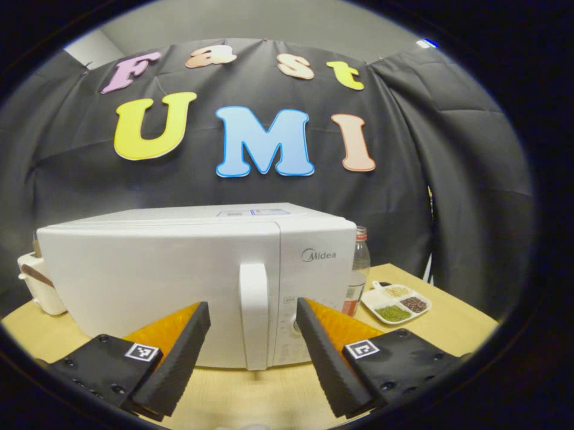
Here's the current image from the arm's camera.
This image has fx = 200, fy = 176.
So which is further, point x=398, y=306 or point x=236, y=121? Between point x=398, y=306 and point x=236, y=121, the more distant from the lens is point x=236, y=121.
Determine whether point x=137, y=234 is positioned at a distance of less than 4 inches from the camera. No.
Say whether point x=214, y=235 sits closer to the lens than point x=333, y=349 does. No.
Distance from point x=176, y=335 to point x=214, y=235? The actual distance between point x=214, y=235 and point x=176, y=335 is close to 3.9 inches.
How long would a straight line from point x=236, y=121 to point x=333, y=349 be? The straight-line distance between point x=236, y=121 and point x=333, y=349 is 29.2 inches.
what depth is point x=176, y=335 at Measured from the camera, point x=176, y=335 is 2.9 inches away.
how far between point x=137, y=234 and point x=305, y=135 Taking depth into account, point x=137, y=234 and point x=305, y=135 are 27.7 inches apart.
I want to know how far point x=305, y=135 is from the camera. The range from the camera to point x=305, y=135 is 27.3 inches.
